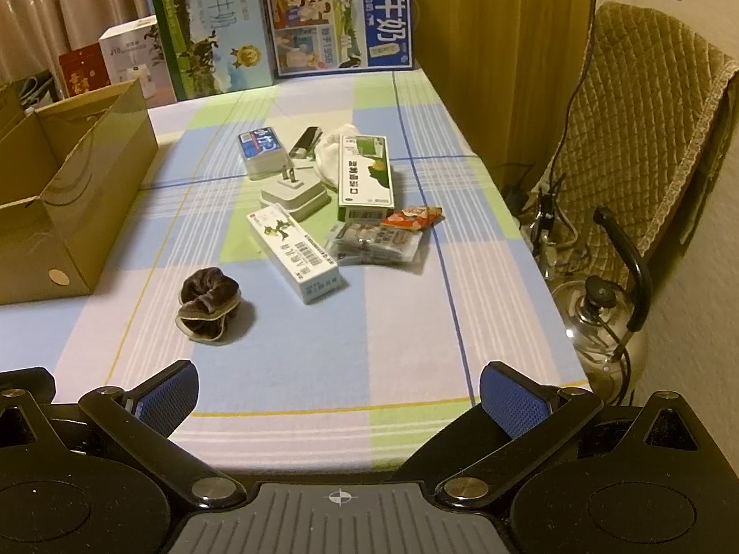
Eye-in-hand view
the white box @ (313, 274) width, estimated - 4.3 cm
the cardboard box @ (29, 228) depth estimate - 34.6 cm
